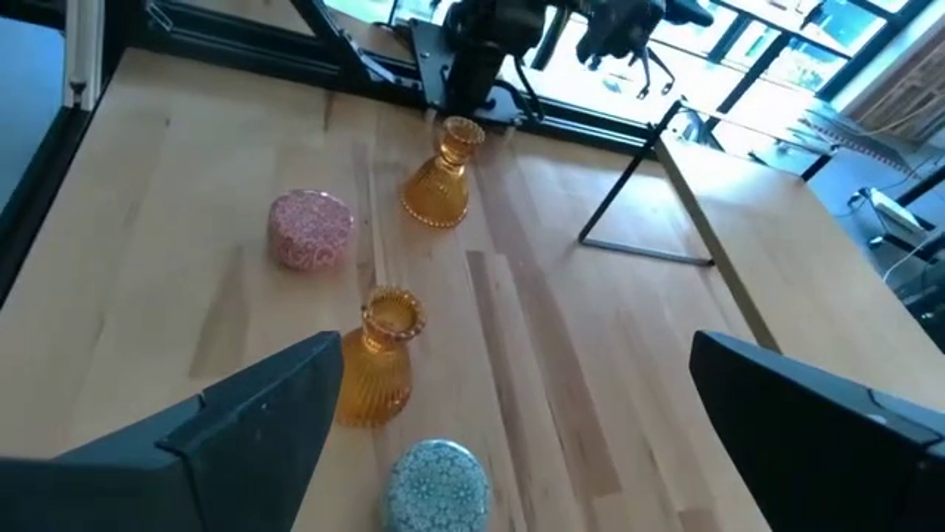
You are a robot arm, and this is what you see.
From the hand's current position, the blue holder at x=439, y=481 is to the left.
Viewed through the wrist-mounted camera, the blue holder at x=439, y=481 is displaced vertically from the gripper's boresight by 15.8 cm down.
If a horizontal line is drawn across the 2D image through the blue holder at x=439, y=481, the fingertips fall above it.
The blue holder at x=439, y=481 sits 27.7 cm from the camera.
